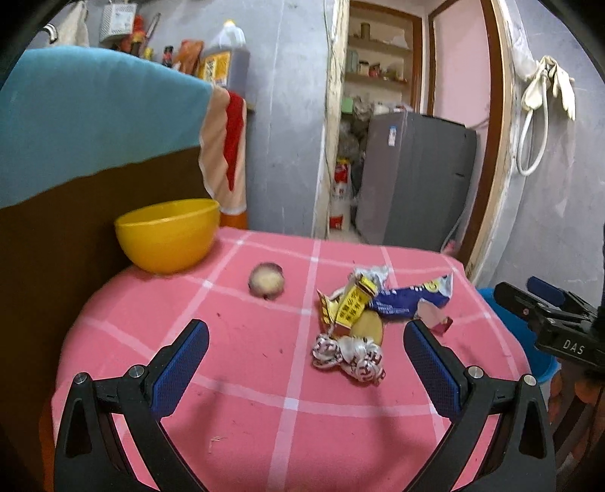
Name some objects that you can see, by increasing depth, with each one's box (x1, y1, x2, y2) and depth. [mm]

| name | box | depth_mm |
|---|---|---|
| brown white hair scrunchie | [312, 333, 385, 385] | 143 |
| yellow snack wrapper | [334, 274, 378, 330] | 191 |
| beige round object | [349, 310, 384, 346] | 192 |
| yellow bowl | [115, 199, 220, 274] | 202 |
| yellow snack wrapper | [316, 290, 338, 327] | 210 |
| dark blue wrapper | [368, 273, 453, 318] | 226 |
| beige round object | [248, 263, 285, 300] | 231 |
| gray refrigerator | [355, 111, 477, 251] | 975 |

